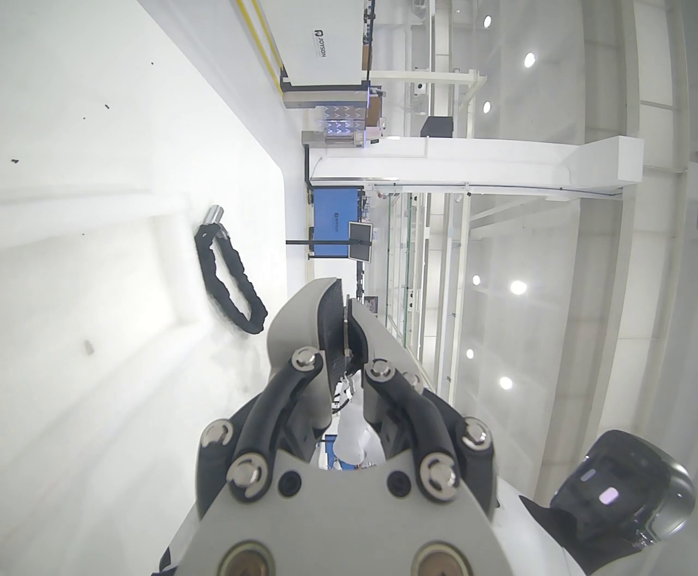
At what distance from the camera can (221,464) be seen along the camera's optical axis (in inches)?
2.59

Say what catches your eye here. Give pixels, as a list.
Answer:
- chain lock [249, 321]

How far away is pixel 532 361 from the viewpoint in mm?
4204

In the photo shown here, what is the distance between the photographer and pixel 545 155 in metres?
3.541

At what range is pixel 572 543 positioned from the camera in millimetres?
397

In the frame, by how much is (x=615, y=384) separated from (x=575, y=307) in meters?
1.203

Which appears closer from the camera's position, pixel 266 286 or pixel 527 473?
pixel 266 286

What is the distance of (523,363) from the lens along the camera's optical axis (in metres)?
4.332

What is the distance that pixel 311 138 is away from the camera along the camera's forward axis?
3.914 meters

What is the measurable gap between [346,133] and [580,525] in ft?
14.016

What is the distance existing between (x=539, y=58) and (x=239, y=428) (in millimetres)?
5754

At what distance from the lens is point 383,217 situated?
5.488 m

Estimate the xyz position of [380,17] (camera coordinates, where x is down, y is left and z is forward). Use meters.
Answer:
(-4.503, -0.632, 3.901)

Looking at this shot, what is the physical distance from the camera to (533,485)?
4.163 metres

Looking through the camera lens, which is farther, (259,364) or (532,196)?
(532,196)

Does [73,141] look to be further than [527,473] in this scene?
No

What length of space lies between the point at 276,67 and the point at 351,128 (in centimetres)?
120.0

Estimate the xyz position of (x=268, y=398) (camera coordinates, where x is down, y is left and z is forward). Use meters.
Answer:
(0.031, 0.022, 0.079)
